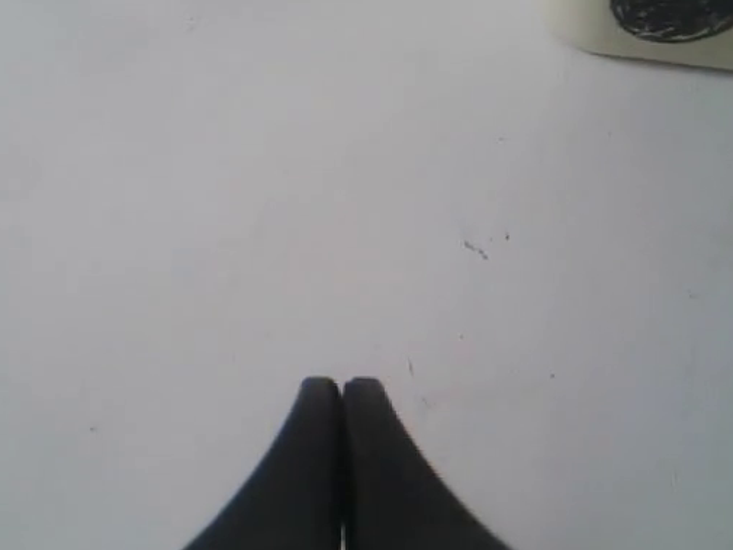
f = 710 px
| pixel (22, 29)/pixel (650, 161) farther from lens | Pixel (22, 29) |
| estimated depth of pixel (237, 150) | 37.9 cm |
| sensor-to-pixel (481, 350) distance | 29.4 cm |
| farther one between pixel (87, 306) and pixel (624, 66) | Pixel (624, 66) |
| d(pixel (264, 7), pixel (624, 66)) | 22.9 cm |
